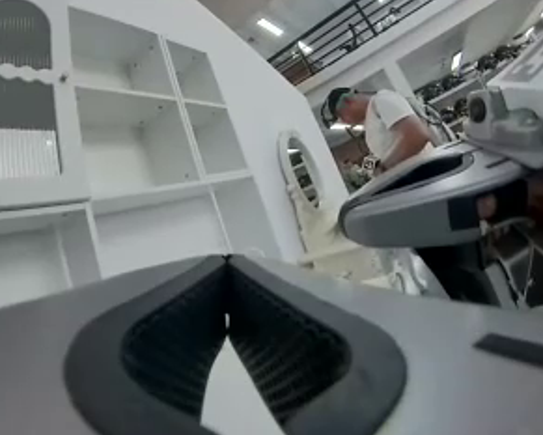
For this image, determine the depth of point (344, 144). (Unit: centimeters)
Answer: 612.5 cm
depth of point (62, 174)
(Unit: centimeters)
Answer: 52.3 cm
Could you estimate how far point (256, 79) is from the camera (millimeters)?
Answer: 2127 mm
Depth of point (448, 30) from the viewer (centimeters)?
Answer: 341.0 cm
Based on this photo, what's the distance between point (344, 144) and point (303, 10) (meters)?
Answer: 3.025 m
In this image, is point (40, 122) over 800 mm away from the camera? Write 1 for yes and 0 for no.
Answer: 0
